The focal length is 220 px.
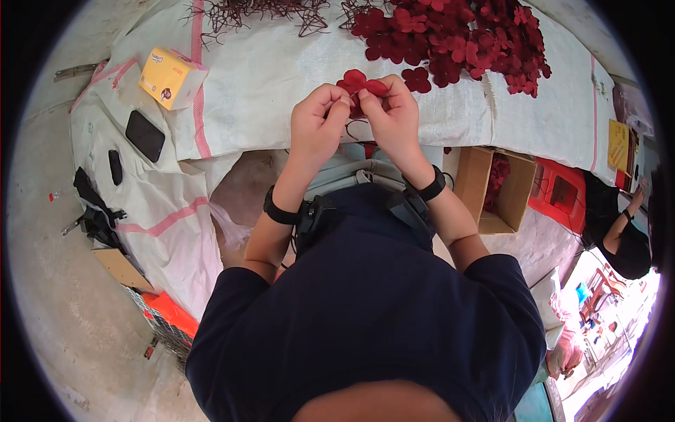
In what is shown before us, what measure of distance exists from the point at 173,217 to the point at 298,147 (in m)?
0.591

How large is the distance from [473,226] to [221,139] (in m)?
0.471

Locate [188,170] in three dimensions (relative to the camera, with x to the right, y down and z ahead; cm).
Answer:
(-43.8, -14.4, 51.6)

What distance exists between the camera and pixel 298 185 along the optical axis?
24.6 centimetres

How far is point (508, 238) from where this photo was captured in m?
1.120

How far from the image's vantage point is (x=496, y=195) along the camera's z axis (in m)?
0.925

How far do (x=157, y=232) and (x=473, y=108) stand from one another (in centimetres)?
87.3

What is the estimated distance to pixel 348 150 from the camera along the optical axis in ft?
1.343

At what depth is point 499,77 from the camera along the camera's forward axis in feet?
0.874

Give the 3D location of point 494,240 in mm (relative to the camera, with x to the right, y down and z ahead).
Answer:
(1038, 142, 1128)

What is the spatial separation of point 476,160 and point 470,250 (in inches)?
26.21

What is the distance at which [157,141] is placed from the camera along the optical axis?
0.352 metres

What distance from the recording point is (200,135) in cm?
34.6

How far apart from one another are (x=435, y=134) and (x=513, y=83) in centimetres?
24.1

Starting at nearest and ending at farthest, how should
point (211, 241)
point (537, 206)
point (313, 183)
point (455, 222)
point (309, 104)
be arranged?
point (309, 104) → point (455, 222) → point (313, 183) → point (211, 241) → point (537, 206)

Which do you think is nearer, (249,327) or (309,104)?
(249,327)

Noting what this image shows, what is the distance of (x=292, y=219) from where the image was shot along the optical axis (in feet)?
0.905

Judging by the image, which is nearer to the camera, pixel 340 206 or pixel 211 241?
pixel 340 206

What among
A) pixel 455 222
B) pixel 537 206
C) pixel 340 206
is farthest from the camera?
pixel 537 206

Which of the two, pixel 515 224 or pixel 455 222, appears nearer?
pixel 455 222

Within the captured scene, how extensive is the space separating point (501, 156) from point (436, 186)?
0.964m

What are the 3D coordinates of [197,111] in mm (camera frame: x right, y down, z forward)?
(-280, -215, 325)

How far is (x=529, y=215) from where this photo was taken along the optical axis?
105.4cm
